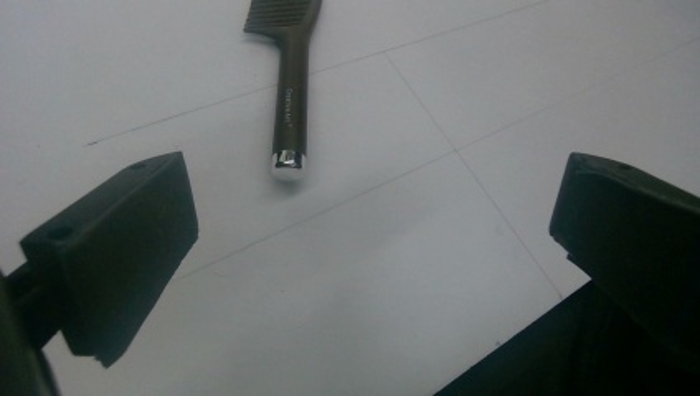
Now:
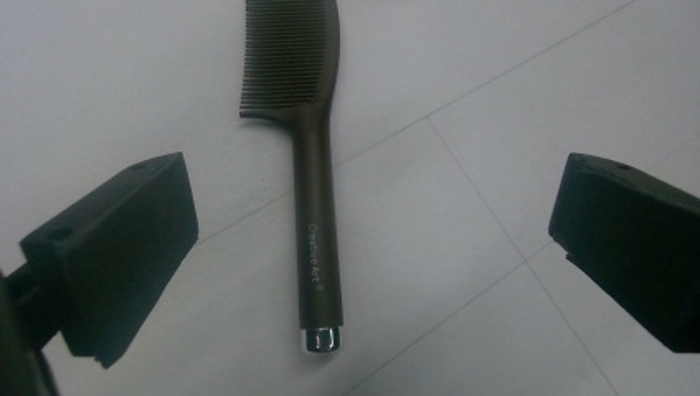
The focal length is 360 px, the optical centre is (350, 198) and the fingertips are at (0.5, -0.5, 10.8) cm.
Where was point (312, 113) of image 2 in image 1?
[298, 30]
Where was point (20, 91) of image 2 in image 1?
out of view
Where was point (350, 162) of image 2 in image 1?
[324, 72]
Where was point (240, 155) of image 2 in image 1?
[240, 58]
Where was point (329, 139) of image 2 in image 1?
[308, 52]
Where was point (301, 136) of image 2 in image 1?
[287, 47]
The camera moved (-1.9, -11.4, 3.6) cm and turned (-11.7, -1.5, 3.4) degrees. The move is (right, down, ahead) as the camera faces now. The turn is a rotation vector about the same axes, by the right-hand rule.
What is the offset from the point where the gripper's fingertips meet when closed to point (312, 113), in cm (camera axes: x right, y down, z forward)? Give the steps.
Same point in image 1: (298, 30)
Lens distortion: small
Corrected for the turn = (298, 30) rotated by (11.7, 1.5, -3.4) degrees = (288, -66)
Disparity in y = -66 − 113 = -179 px
Pixels from centre = -66 − 198 = -264 px
Depth = (focal length × move down − pixels from centre × move ahead) ÷ disparity = (360 × (-11.4) − (-264) × 3.6) ÷ (-179) = (-4104 − (-950.4)) ÷ (-179) = -3153.6 ÷ (-179) = 17.6 cm
Right of the camera = (x − centre x) × depth ÷ focal length = (312 − 350) × 17.6 ÷ 360 = -1.9 cm
Down from the camera = (y − centre y) × depth ÷ focal length = (113 − 198) × 17.6 ÷ 360 = -4.2 cm
Offset = (right, down, depth) − fingertips = (-1.9, -4.2, 17.6) − (0.5, -0.5, 10.8) = (-2.4, -3.7, 6.8) cm
If I closed now, would that point be between the fingertips? no
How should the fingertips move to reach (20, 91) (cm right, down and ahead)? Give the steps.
Same point in image 1: out of view, so can't triangulate
Depth by eye ≈ 17.6 cm
Right of the camera ≈ -16.3 cm
Down from the camera ≈ -5.3 cm
Offset = (right, down, depth) − fingertips = (-16.3, -5.3, 17.6) − (0.5, -0.5, 10.8) = (-16.8, -4.8, 6.8) cm
If I closed now, would that point be between the fingertips? no
